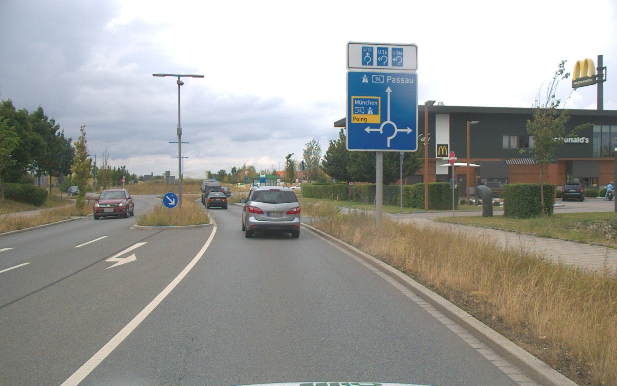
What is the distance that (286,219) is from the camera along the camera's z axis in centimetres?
1571

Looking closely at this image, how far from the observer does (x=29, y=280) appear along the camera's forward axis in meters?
8.92

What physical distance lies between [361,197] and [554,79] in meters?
23.8

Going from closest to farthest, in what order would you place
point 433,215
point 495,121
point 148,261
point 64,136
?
point 148,261 → point 433,215 → point 495,121 → point 64,136

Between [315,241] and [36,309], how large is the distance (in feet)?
32.4

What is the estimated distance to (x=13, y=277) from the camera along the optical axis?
9.36 m

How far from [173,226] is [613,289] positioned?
629 inches

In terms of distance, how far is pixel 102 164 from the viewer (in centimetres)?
5261

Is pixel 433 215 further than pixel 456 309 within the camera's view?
Yes

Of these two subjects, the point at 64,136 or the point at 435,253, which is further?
the point at 64,136

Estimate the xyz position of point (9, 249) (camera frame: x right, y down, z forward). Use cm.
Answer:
(-840, 157, 1432)

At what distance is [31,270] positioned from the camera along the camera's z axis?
10.2m

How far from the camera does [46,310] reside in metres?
6.75

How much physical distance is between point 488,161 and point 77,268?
173ft

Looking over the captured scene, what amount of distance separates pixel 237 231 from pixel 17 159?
3199 centimetres

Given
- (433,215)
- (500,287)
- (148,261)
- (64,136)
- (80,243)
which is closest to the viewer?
(500,287)

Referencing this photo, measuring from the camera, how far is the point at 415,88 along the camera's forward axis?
58.5 ft

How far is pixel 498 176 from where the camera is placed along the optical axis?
56594mm

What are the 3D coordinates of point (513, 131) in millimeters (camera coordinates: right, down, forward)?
(22444, -6295, 58215)

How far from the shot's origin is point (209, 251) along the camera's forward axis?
12922 millimetres

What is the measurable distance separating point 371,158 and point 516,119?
28.7 meters

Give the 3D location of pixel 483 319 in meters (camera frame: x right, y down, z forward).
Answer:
(1.91, 1.39, 5.83)

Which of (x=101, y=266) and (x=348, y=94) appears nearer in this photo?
(x=101, y=266)
